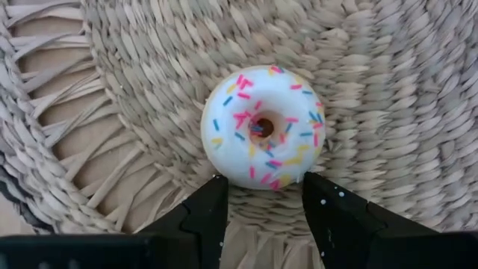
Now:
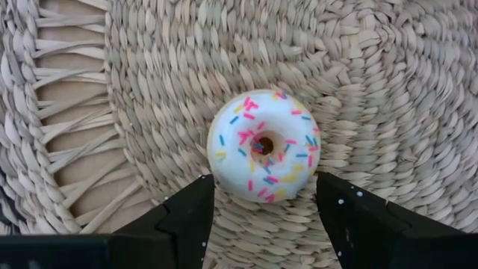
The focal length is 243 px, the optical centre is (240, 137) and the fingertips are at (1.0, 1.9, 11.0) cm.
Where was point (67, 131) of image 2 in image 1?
[57, 102]
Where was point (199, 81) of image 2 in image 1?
[188, 30]
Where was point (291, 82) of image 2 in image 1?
[290, 18]
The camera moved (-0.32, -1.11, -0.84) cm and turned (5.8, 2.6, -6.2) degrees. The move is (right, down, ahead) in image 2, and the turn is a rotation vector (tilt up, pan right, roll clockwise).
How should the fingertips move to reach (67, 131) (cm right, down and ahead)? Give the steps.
Same point in image 1: (57, 102)
Lens distortion: small
Corrected for the turn = (57, 102) rotated by (-5.8, -2.6, 6.2) degrees = (46, 105)
Shift in y = 105 - 131 = -26 px
Pixels from centre = 105 - 137 = -32 px
Depth = (focal length × move down - pixels from centre × move ahead) / shift = (243 × (-1.11) - (-32) × (-0.84)) / (-26) = (-269.73 - 26.88) / (-26) = -296.61 / (-26) = 11.4 cm
Right of the camera = (x - centre x) × depth / focal length = (67 - 240) × 11.4 / 243 = -8.1 cm
Down from the camera = (y - centre y) × depth / focal length = (131 - 137) × 11.4 / 243 = -0.3 cm
From the fingertips = (right, down, depth) - fingertips = (-8.1, -0.3, 11.4) - (1.0, 1.9, 11.0) = (-9.1, -2.2, 0.4) cm
Between the fingers? no
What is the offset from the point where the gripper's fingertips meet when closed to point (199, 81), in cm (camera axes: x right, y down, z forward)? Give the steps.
Same point in image 1: (188, 30)
Lens distortion: small
Corrected for the turn = (188, 30) rotated by (-5.8, -2.6, 6.2) degrees = (189, 52)
Shift in y = 52 - 81 = -29 px
Pixels from centre = 52 - 137 = -85 px
Depth = (focal length × move down - pixels from centre × move ahead) / shift = (243 × (-1.11) - (-85) × (-0.84)) / (-29) = (-269.73 - 71.4) / (-29) = -341.13 / (-29) = 11.8 cm
Right of the camera = (x - centre x) × depth / focal length = (199 - 240) × 11.8 / 243 = -2.0 cm
Down from the camera = (y - centre y) × depth / focal length = (81 - 137) × 11.8 / 243 = -2.7 cm
From the fingertips = (right, down, depth) - fingertips = (-2.0, -2.7, 11.8) - (1.0, 1.9, 11.0) = (-3.0, -4.6, 0.8) cm
Between the fingers? no
